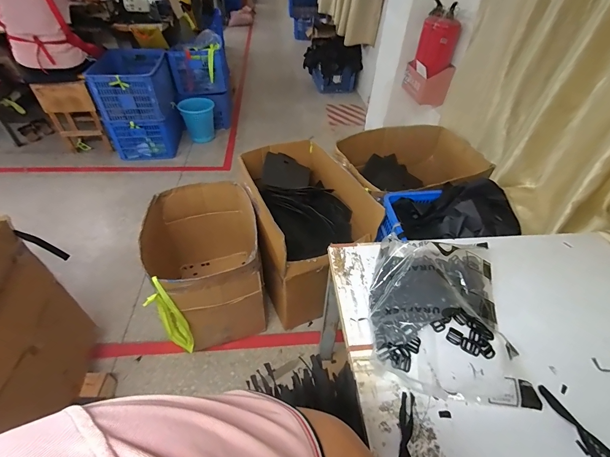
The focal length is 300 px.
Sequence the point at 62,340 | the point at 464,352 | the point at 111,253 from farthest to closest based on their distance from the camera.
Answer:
the point at 111,253, the point at 62,340, the point at 464,352

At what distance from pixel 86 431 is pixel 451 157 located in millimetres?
1721

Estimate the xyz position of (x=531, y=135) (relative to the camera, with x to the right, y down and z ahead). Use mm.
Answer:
(817, -334, 1086)

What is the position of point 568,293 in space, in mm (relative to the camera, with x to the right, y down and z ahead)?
(571, 141, 655)

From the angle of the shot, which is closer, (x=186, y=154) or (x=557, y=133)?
(x=557, y=133)

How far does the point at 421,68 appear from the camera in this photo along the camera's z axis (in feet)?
5.483

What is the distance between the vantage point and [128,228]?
1.636m

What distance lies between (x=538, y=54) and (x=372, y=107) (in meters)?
1.349

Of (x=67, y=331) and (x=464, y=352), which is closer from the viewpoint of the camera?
(x=464, y=352)

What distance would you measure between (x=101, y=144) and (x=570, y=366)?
2.726m

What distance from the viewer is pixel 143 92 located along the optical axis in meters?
1.901

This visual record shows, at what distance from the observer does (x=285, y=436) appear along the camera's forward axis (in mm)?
229

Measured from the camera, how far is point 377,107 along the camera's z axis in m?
2.292

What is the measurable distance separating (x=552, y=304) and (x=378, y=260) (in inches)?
14.71

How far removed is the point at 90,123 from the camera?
6.943 ft

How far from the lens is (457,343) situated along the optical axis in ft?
1.905

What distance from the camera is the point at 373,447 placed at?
0.462 metres

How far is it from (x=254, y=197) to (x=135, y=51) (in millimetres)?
1958

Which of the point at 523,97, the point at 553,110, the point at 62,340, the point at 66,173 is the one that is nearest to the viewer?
the point at 62,340

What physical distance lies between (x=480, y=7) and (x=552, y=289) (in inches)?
52.53

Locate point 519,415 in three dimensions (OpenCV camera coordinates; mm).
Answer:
(351, 305, 493)

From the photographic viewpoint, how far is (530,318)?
0.635 metres

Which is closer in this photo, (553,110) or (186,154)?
(553,110)
